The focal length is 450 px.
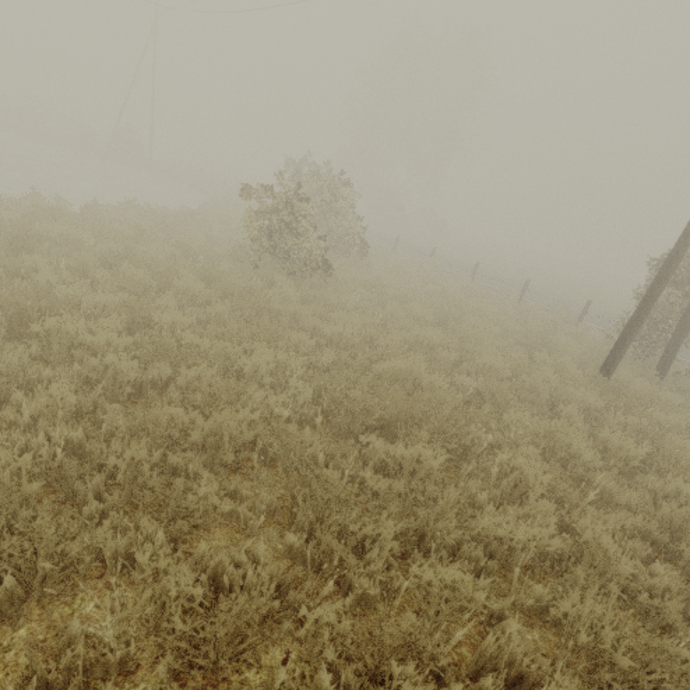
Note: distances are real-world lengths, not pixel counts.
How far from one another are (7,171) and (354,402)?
2341 centimetres

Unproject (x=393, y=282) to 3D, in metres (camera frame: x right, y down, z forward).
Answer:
(1.50, -1.99, 14.79)

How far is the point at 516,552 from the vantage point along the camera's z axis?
13.6 ft

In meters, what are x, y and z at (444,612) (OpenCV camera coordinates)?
(0.75, 2.04, 3.39)

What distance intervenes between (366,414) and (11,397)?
391 centimetres

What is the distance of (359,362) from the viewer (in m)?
7.54

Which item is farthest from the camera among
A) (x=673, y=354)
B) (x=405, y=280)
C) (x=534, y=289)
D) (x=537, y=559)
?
(x=534, y=289)

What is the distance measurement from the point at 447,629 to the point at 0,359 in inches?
202

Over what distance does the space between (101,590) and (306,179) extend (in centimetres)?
1584

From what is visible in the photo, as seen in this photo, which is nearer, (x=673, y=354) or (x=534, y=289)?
(x=673, y=354)

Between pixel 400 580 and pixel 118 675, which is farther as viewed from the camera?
pixel 400 580

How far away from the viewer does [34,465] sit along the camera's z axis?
355cm

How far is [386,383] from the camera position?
697 centimetres

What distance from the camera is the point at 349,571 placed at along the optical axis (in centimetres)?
347

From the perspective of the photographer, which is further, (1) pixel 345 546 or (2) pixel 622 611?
(2) pixel 622 611

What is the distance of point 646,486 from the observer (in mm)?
6298

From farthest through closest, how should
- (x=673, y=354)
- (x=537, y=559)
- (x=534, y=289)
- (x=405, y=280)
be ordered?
(x=534, y=289)
(x=405, y=280)
(x=673, y=354)
(x=537, y=559)

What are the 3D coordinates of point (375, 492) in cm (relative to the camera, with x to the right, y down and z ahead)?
(31, 161, 483)

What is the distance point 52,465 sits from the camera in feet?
11.4

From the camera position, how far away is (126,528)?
3439 mm

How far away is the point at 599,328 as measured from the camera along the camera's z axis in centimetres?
1790

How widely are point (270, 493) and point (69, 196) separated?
19.0m
